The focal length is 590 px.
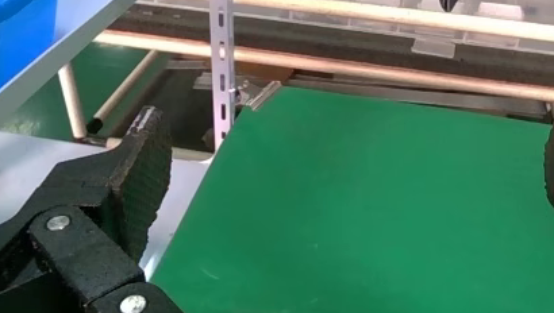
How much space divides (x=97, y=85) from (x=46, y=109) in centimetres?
23.1

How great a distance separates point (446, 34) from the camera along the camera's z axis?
0.995m

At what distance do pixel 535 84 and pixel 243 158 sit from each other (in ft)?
1.770

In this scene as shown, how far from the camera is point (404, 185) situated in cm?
69.4

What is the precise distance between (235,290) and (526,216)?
335 millimetres

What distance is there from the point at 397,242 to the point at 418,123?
216mm

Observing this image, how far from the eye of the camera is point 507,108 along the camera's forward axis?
1.046 m

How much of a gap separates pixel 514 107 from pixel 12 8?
93.4 centimetres

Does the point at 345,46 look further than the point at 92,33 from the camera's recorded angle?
Yes

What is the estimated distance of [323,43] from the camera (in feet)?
3.404

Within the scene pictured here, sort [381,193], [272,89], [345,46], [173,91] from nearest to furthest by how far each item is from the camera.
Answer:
[381,193]
[272,89]
[345,46]
[173,91]

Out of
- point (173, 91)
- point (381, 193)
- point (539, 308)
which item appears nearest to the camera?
point (539, 308)

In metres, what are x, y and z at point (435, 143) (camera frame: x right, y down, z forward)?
(0.207, -0.017, 0.751)

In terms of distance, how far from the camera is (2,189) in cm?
87.4

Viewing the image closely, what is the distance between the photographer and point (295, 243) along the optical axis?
24.73 inches

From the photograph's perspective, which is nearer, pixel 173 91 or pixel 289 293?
pixel 289 293

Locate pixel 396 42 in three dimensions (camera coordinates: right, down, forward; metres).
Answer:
(0.214, -0.204, 1.024)

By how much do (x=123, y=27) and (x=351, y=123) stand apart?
0.520m

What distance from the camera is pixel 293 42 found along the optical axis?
3.440 ft

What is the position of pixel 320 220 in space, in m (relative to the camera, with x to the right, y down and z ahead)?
(0.049, 0.069, 0.652)

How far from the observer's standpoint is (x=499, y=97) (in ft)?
3.433

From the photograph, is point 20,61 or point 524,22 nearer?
point 20,61

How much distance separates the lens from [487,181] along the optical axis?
0.699 m
